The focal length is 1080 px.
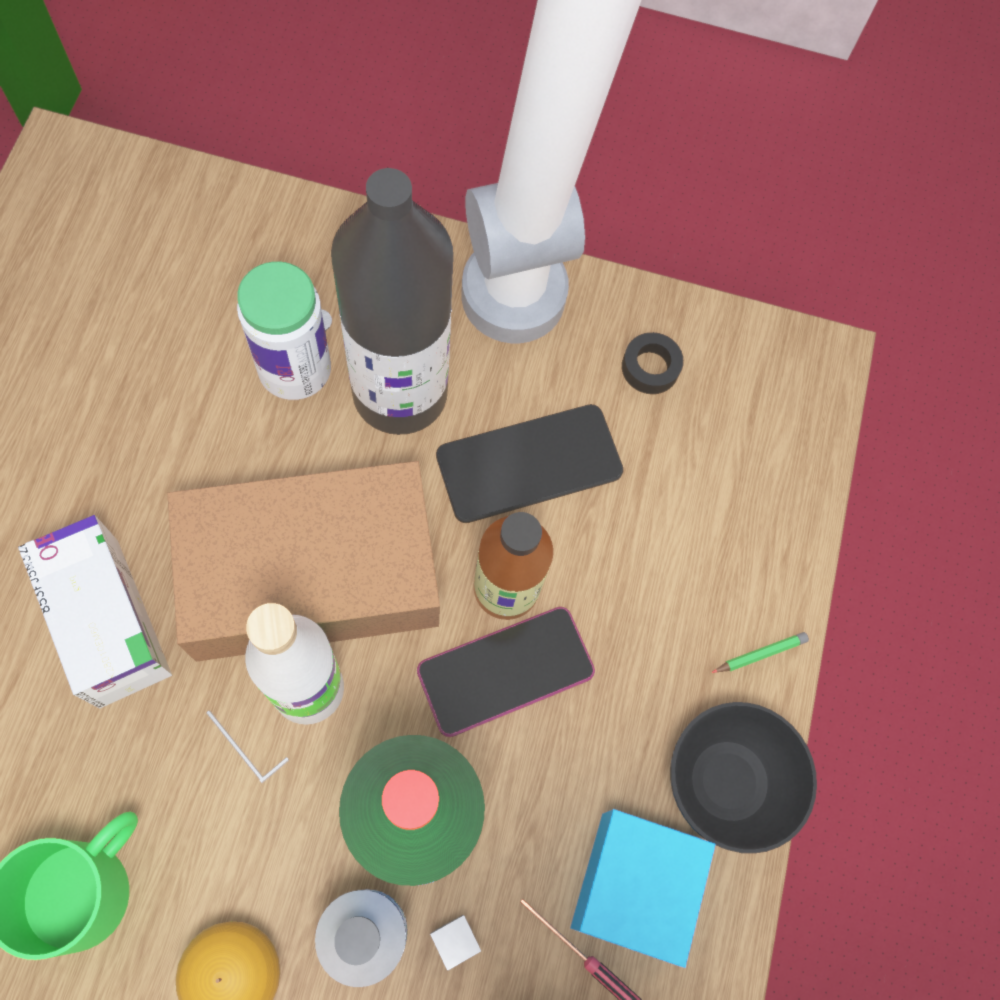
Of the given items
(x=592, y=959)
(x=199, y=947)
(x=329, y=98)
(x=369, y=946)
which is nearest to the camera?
(x=369, y=946)

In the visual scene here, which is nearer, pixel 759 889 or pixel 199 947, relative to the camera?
pixel 199 947

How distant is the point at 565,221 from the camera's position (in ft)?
2.925

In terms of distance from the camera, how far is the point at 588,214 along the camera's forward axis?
2186 millimetres

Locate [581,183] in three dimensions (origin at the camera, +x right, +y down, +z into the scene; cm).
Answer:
(16.6, -64.5, 221.0)

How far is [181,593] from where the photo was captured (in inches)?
33.46

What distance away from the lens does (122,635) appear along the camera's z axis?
0.839 meters

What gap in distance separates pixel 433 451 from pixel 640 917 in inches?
16.89

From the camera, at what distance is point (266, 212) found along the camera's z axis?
1.055m

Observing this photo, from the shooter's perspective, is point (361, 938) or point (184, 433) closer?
point (361, 938)

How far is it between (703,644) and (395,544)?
11.14 inches

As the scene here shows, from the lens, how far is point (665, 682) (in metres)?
0.926

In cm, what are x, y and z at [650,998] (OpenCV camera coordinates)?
(11.7, 38.7, 84.2)

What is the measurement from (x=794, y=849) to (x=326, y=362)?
4.147 ft

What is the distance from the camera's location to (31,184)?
3.440ft

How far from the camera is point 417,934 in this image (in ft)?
2.779

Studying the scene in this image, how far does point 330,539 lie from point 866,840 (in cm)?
131.5

